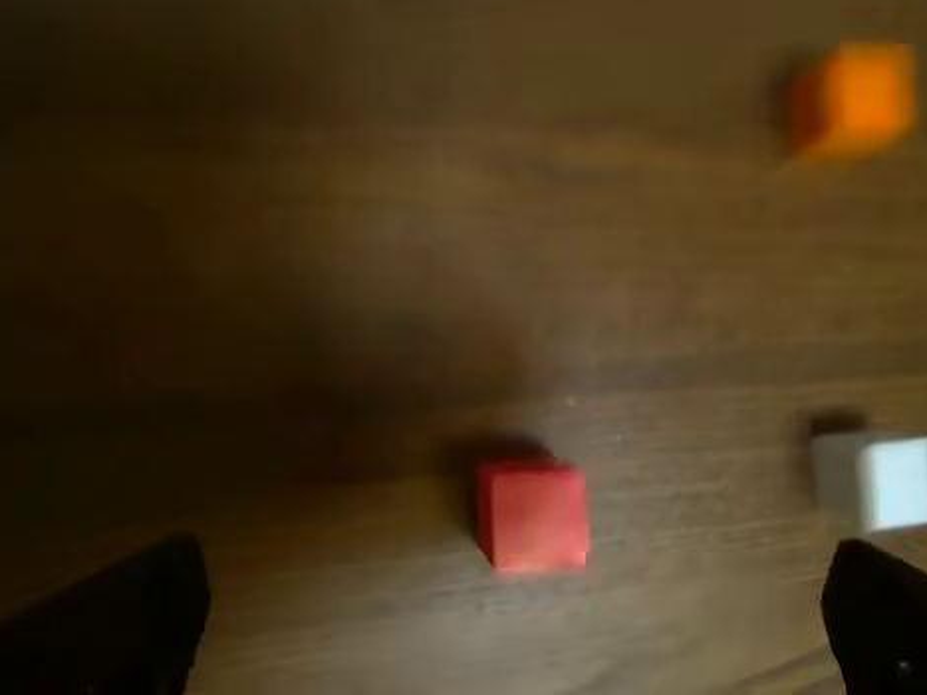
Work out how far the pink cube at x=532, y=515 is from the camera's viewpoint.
17.6 cm

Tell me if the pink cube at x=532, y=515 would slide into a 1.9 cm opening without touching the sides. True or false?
False

